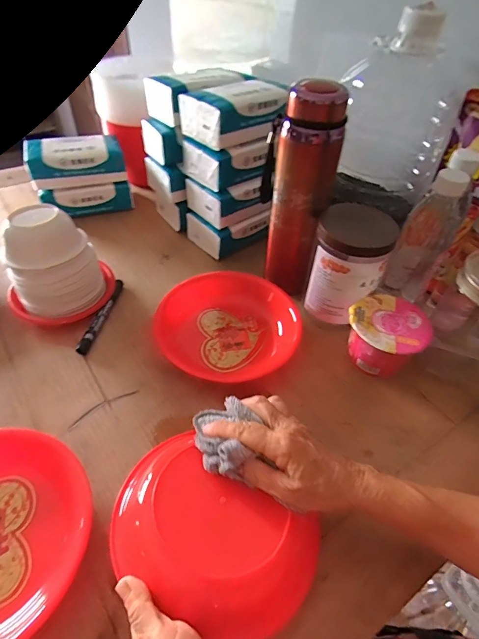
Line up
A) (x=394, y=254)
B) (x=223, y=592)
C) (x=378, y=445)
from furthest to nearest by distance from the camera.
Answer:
(x=394, y=254) > (x=378, y=445) > (x=223, y=592)

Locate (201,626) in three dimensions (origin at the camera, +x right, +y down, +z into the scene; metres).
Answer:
(-0.028, 0.231, 0.289)

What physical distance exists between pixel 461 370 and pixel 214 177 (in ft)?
1.403

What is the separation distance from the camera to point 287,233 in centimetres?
52.2

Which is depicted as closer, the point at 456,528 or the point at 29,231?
the point at 456,528

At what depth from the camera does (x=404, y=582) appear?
345mm

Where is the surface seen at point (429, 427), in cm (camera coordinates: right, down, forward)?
(22.7, 12.9, 45.6)

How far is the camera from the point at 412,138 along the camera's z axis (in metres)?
0.601

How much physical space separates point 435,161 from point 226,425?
19.12 inches

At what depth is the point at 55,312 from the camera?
0.528m

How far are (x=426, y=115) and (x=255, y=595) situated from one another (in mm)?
632

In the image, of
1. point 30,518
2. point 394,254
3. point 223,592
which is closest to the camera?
point 223,592

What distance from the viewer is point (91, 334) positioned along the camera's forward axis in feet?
1.673

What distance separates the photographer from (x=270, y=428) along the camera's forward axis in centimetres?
35.7

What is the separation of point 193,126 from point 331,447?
46.3 centimetres

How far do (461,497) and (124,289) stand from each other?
487mm

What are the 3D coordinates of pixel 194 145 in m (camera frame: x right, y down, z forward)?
(-0.065, -0.252, 0.552)

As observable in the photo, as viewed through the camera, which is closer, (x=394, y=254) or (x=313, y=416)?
(x=313, y=416)

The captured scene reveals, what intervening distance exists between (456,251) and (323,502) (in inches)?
15.45

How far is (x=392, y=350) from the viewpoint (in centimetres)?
44.7

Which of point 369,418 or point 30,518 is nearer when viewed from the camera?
point 30,518

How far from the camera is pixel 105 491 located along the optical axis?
0.390 metres

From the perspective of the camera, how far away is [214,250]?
0.633 meters
